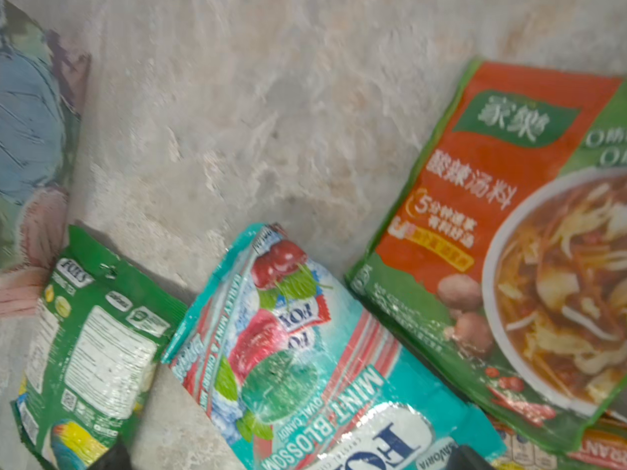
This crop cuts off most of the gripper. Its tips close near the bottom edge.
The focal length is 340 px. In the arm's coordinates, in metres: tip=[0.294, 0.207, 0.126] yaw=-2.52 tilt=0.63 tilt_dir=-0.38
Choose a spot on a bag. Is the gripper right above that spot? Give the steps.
Bag: at (340, 425)
Going straight down, the gripper lands at: (344, 388)
Offset right in the image: about -0.003 m
Offset up in the image: about -0.018 m
Image right, in the arm's axes = (cos(yaw), sin(yaw)) = (cos(-2.52), sin(-2.52)) = (-0.813, -0.582)
Image up, in the arm's axes = (-sin(yaw), cos(yaw)) = (0.582, -0.813)
Move = offset right * image right + offset up * image up = -0.003 * (-0.813, -0.582) + (-0.018) * (0.582, -0.813) = (-0.008, 0.016) m
Target = tip + move = (0.294, 0.207) + (-0.008, 0.016) = (0.286, 0.223) m
Distance to move = sqrt((-0.008)^2 + 0.016^2) = 0.018 m
Lined up (within 0.02 m)? 0.018 < 0.02, so yes
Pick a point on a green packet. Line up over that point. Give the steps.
Green packet: at (108, 319)
Going straight down, the gripper lands at: (344, 388)
Offset right in the image: about -0.164 m
Offset up in the image: about 0.028 m
Image right, in the arm's axes = (cos(yaw), sin(yaw)) = (cos(-2.52), sin(-2.52)) = (-0.813, -0.582)
Image up, in the arm's axes = (-sin(yaw), cos(yaw)) = (0.582, -0.813)
Move = offset right * image right + offset up * image up = -0.164 * (-0.813, -0.582) + 0.028 * (0.582, -0.813) = (0.150, 0.073) m
Target = tip + move = (0.294, 0.207) + (0.150, 0.073) = (0.444, 0.280) m
Distance to move = sqrt(0.150^2 + 0.073^2) = 0.167 m
Already lined up (within 0.02 m)? 0.167 >= 0.02, so no
